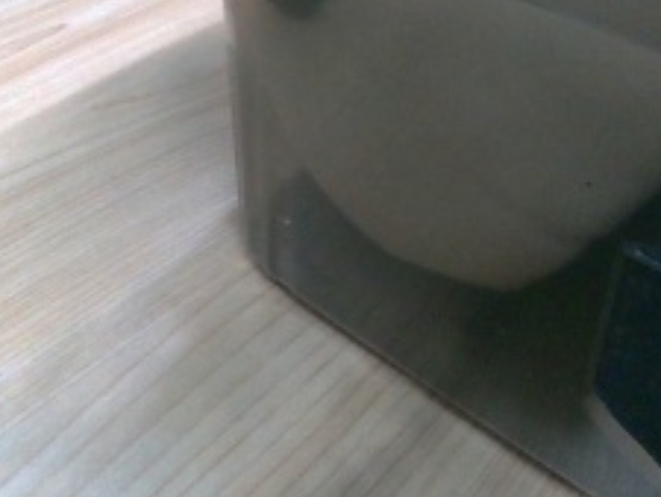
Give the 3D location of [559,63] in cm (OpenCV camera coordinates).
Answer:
(3.2, -2.7, 9.8)

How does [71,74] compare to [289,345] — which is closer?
[289,345]

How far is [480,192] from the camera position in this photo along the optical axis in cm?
13.7

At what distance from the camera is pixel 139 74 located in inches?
10.11

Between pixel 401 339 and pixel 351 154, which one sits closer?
pixel 351 154

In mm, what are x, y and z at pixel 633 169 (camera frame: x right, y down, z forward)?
(44, -12, 102)

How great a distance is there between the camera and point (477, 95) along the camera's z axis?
0.410ft

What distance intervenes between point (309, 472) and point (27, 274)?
0.10m

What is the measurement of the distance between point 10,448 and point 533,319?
12.9cm

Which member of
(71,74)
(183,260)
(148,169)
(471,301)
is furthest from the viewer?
(71,74)

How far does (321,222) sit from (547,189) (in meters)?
0.06

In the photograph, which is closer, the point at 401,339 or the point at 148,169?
the point at 401,339

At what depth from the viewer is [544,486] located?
0.17 m

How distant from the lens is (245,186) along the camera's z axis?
181 mm

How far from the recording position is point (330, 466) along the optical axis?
0.17 metres

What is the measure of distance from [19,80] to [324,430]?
18.6cm

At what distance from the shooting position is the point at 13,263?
0.619 ft

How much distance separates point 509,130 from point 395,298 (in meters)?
0.06

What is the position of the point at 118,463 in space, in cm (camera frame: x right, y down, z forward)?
(-5.4, 5.5, 15.7)

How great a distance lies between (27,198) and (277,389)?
0.357 ft

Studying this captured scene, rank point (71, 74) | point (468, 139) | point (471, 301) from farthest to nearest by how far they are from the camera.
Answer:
point (71, 74), point (471, 301), point (468, 139)

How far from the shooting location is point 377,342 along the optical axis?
18.4 cm

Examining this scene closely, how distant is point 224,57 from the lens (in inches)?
10.75
